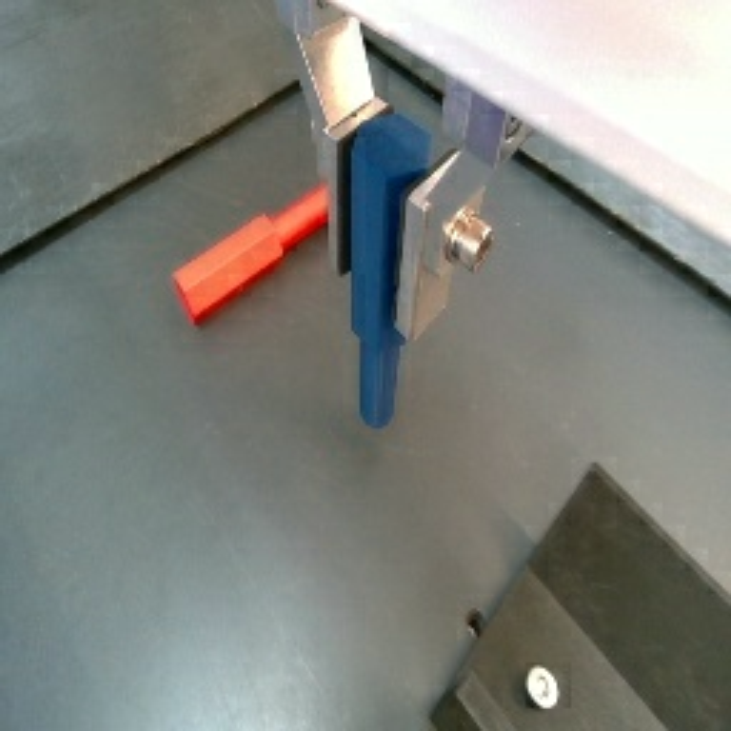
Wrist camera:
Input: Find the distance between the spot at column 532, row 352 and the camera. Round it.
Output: Approx. 9 inches
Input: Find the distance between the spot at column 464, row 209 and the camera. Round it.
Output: Approx. 4 inches
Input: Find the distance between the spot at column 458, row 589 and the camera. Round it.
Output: Approx. 7 inches
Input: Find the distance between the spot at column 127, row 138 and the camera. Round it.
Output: Approx. 11 inches
